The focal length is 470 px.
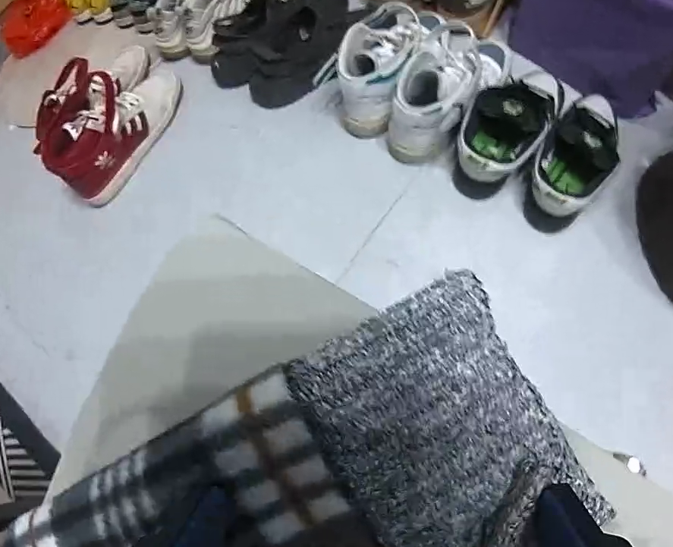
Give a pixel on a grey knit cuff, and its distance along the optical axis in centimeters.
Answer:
(432,413), 11.3 centimeters

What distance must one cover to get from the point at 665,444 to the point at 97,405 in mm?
651

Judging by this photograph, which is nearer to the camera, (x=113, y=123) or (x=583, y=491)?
(x=583, y=491)

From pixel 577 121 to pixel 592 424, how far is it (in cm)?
42.5

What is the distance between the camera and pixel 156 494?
11.2cm

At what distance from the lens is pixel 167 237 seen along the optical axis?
690 millimetres

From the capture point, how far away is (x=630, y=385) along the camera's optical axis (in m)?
0.523

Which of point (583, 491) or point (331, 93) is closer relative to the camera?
point (583, 491)

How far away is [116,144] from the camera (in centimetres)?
68.2

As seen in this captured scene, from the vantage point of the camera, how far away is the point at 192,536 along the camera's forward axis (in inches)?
3.30

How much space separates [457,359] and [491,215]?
553 millimetres

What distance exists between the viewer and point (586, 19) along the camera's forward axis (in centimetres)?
53.9

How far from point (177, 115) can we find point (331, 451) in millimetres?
784

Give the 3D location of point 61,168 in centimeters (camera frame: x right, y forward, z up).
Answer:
(-43.0, 63.6, 18.1)

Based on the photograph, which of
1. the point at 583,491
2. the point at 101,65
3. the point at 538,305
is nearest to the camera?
the point at 583,491

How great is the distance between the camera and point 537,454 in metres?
0.109

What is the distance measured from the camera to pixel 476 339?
0.119 metres

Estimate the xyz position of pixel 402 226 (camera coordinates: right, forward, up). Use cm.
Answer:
(8.9, 63.9, 6.5)
